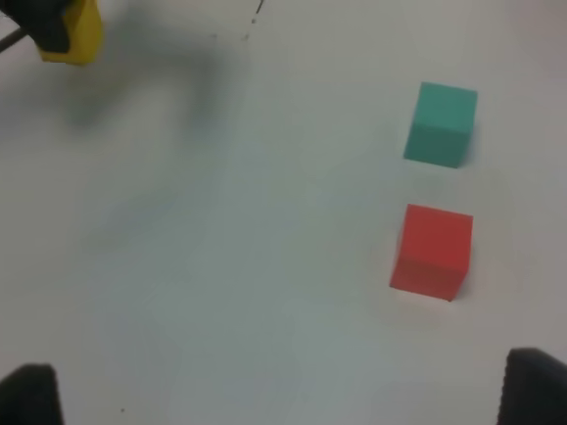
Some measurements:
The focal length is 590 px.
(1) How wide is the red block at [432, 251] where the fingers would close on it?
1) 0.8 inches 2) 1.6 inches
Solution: 2
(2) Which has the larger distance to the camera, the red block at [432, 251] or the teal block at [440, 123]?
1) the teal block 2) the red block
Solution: 1
